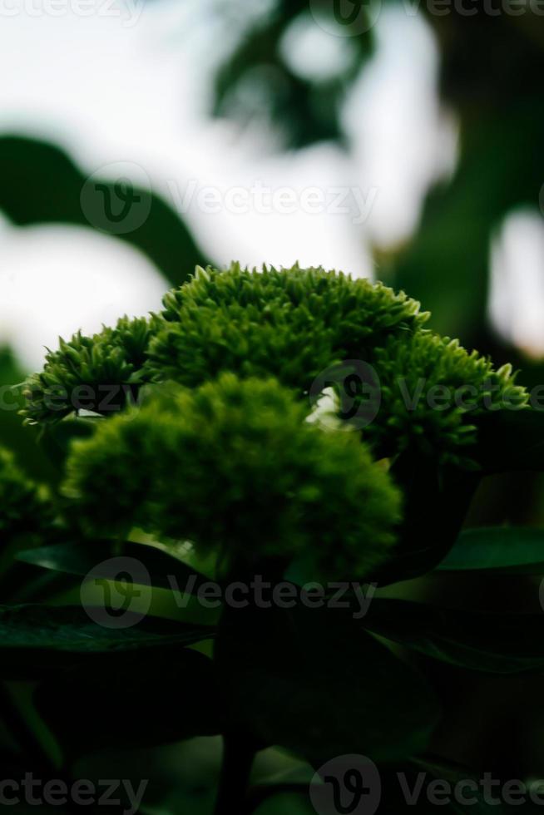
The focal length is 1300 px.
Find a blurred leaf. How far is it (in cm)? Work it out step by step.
Location: (320, 685)
Opposite edges: (215, 644), (430, 730)
Apparent size = sqrt((430 - 215)^2 + (730 - 644)^2) = 232 px
Actual size ≈ 3.9 cm
Distance = focal length * actual size / apparent size = 1300 * 3.9 / 232 = 21.9 cm
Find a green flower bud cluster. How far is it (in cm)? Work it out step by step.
Location: (290, 351)
Opposite edges: (61, 343), (511, 372)
Apparent size = sqrt((511 - 61)^2 + (372 - 343)^2) = 451 px
Actual size ≈ 8.0 cm
Distance = focal length * actual size / apparent size = 1300 * 8.0 / 451 = 23.1 cm
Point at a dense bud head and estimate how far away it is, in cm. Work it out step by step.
Location: (237, 478)
Opposite edges: (72, 448), (397, 508)
Apparent size = sqrt((397 - 72)^2 + (508 - 448)^2) = 330 px
Actual size ≈ 5.2 cm
Distance = focal length * actual size / apparent size = 1300 * 5.2 / 330 = 20.5 cm
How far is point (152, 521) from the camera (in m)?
0.207
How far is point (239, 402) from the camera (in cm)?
20.6
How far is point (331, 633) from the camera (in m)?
0.230
